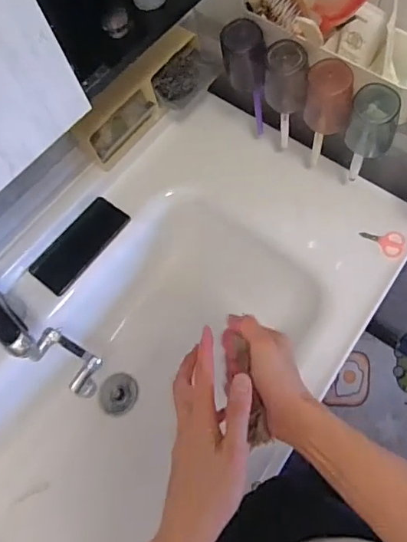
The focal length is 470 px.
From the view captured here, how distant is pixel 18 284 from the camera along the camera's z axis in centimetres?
76.2

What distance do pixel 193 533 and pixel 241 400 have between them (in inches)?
3.84

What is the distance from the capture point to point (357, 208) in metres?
0.74

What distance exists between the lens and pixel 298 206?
771 mm

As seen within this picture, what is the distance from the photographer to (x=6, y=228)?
0.72 meters

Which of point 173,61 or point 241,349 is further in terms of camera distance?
point 173,61

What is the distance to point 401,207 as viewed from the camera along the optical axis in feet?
2.40

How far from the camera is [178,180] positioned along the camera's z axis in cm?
79.3

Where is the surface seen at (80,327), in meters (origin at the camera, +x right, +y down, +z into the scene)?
(-0.190, 0.082, 0.787)

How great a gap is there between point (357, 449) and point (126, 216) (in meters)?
0.50

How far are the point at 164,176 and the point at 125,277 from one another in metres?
0.18

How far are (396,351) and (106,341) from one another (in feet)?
3.04

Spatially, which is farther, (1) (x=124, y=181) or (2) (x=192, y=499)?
(1) (x=124, y=181)

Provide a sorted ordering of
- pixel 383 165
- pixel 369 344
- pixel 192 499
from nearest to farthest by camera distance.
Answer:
1. pixel 192 499
2. pixel 383 165
3. pixel 369 344

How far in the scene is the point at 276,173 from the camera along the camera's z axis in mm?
779

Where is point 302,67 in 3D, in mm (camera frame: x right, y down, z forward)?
(121, -249, 541)

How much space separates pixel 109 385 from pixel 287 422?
1.426 feet

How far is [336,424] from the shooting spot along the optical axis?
43.7cm

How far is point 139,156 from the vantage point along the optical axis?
78.7 centimetres

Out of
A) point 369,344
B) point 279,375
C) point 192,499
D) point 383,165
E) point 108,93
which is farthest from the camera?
point 369,344

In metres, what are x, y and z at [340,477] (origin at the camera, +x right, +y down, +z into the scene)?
(0.115, 0.168, 0.420)

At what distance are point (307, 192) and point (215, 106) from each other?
231mm
